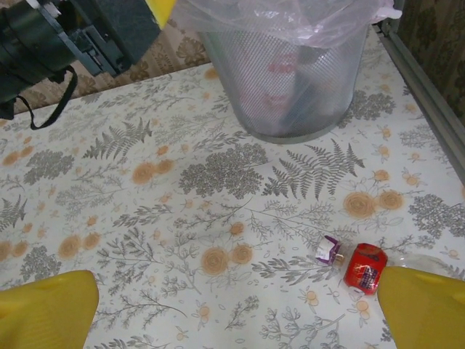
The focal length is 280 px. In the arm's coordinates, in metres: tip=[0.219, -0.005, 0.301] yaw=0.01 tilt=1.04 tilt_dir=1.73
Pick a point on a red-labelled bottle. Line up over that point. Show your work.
Red-labelled bottle: at (367, 267)
Where the gripper would land: (298, 336)
Gap right in the picture ≈ 0.084 m
Gap up in the picture ≈ 0.058 m
Picture right, in the arm's axes = (cos(yaw), sin(yaw)) = (cos(0.01), sin(0.01)) = (1.000, 0.010)
Picture up, in the arm's axes = (-sin(yaw), cos(yaw)) = (-0.010, 1.000)
Move = gap right * picture right + gap up * picture up = 0.084 * (1.000, 0.010) + 0.058 * (-0.010, 1.000) = (0.083, 0.059) m
Goal = tip + move = (0.219, -0.005) + (0.083, 0.059) = (0.302, 0.054) m
Length of the move = sqrt(0.083^2 + 0.059^2) = 0.102 m
Already lined up (within 0.02 m)? 0.102 >= 0.02, so no
